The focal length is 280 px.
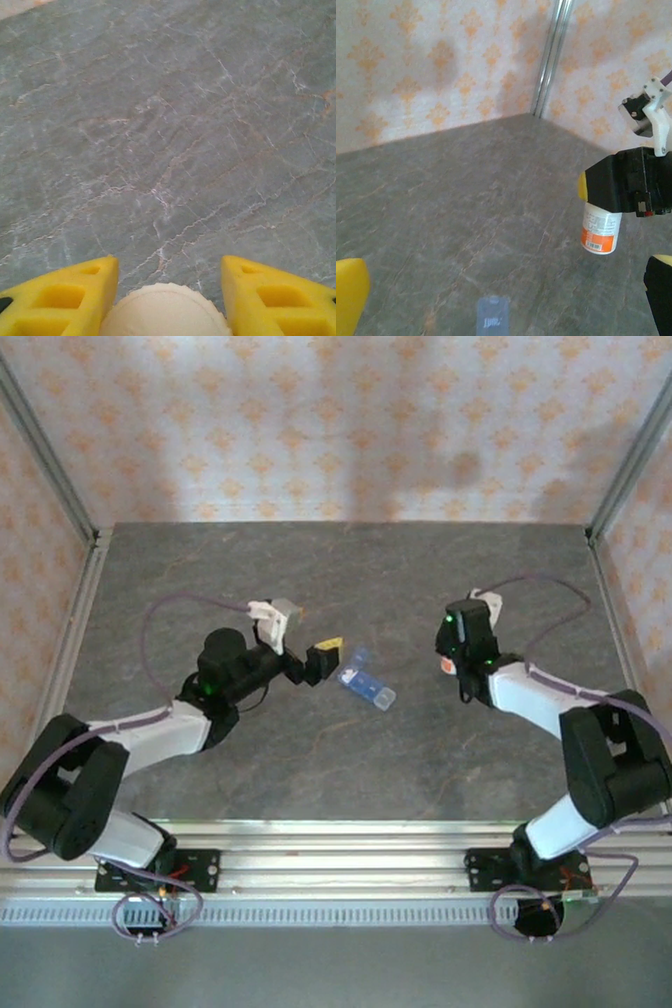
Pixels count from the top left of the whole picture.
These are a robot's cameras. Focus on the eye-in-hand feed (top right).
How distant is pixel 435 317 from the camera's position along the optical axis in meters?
0.270

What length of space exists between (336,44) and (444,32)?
7.62 inches

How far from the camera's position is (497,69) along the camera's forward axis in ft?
2.198

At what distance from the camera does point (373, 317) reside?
260mm

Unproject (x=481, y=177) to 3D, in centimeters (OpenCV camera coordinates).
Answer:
(-3.9, 1.8, 49.1)

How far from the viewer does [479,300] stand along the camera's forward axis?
0.290 meters

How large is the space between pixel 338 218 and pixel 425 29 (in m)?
0.354

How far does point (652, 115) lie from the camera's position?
0.267 metres

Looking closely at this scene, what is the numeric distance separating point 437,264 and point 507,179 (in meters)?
0.218

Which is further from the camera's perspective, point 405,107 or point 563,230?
point 405,107

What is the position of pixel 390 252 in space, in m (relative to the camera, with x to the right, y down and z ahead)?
(-0.134, 0.100, 0.325)

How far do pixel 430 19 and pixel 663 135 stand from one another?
1.428ft

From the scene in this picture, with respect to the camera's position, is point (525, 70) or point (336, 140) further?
point (525, 70)

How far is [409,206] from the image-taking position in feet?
1.305

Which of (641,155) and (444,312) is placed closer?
(641,155)

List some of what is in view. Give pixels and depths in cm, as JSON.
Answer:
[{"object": "upright white-capped bottle", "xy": [600, 230], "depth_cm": 32.7}]

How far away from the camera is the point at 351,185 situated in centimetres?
41.3

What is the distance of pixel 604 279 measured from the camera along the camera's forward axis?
0.348 metres
